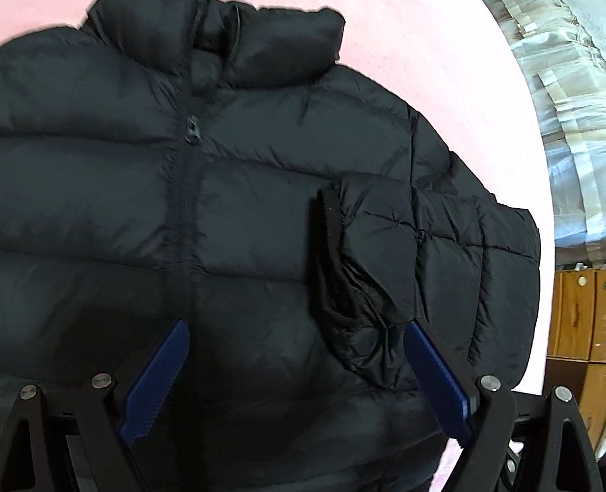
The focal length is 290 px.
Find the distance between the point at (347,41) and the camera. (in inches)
Seen from the camera, the point at (347,41) lies at a depth of 12.9 in.

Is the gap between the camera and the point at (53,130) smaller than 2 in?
No.

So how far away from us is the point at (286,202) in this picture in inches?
The distance from the camera to the point at (286,202) is 8.5 in.

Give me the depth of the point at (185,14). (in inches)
The depth of the point at (185,14) is 6.6 in.

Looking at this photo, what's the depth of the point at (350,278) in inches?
The estimated depth of the point at (350,278) from the camera is 8.2 in.

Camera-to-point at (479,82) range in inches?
In camera coordinates, the point at (479,82) has a depth of 17.8 in.

